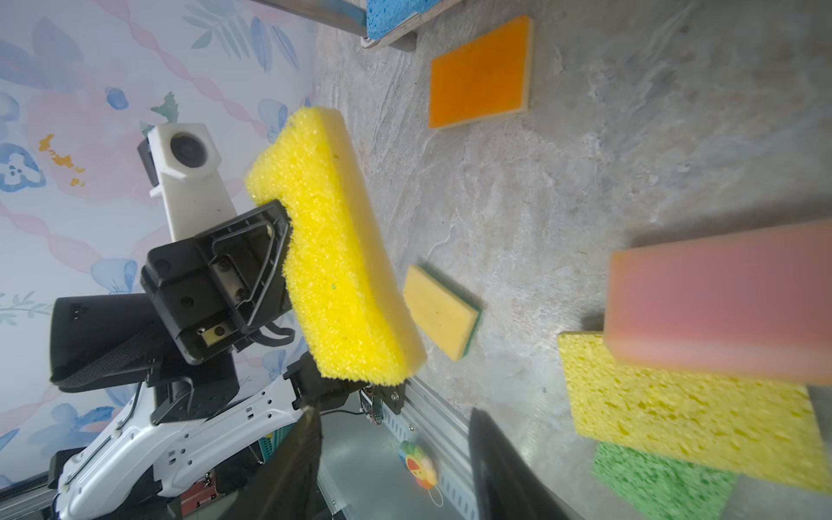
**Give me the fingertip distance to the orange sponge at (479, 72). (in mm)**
Around 311 millimeters.

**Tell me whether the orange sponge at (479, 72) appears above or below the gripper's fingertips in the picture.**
Above.

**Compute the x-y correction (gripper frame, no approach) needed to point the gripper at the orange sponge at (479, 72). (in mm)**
89 millimeters right and 114 millimeters up.

